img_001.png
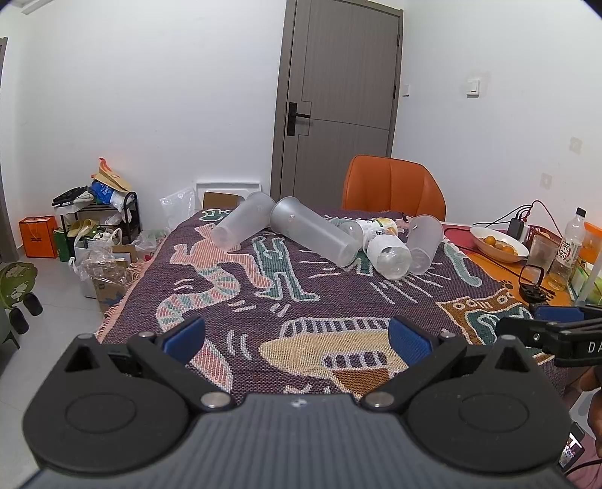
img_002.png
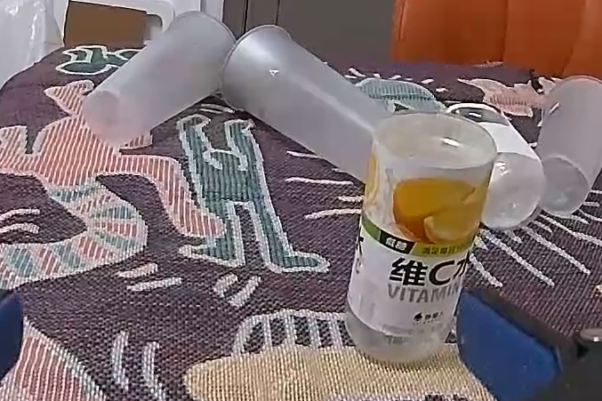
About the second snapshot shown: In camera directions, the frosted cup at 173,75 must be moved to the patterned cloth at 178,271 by 2 cm right, 13 cm down and 18 cm back.
